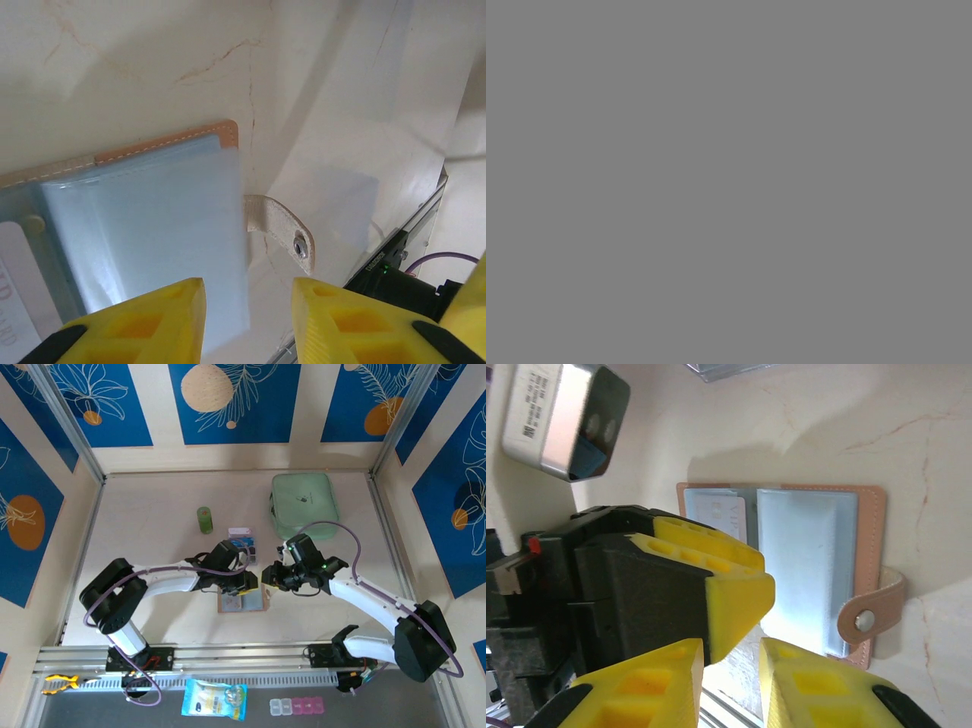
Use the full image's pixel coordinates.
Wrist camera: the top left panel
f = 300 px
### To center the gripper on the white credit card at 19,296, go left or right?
left

